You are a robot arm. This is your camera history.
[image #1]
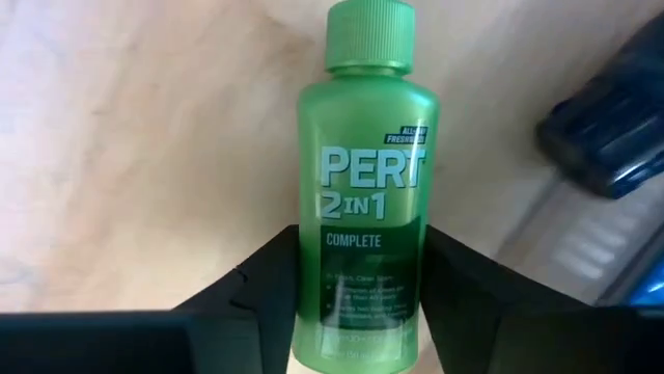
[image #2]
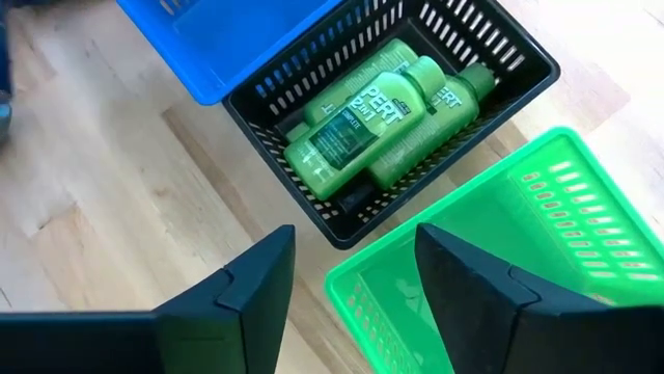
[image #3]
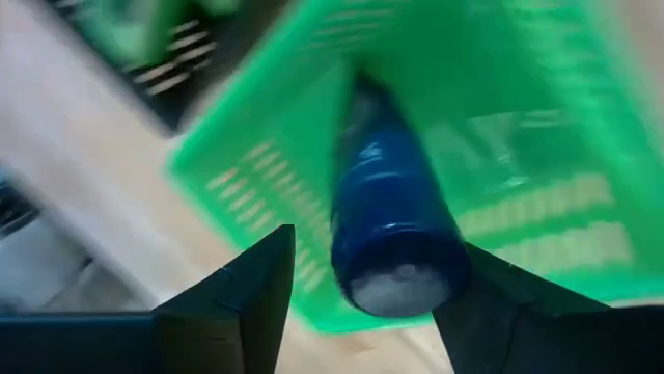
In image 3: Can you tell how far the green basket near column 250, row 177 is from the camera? roughly 17.4cm
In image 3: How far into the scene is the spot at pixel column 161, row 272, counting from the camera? roughly 36.1cm
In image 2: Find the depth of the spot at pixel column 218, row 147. roughly 24.3cm
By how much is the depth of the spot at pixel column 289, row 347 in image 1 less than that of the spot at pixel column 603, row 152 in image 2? 13.7cm
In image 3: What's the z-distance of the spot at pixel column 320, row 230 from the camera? roughly 19.0cm
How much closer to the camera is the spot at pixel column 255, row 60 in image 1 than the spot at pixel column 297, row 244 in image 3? 7.8cm
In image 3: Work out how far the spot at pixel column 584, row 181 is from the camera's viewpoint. roughly 12.4cm
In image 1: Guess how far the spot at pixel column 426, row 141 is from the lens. roughly 8.4cm
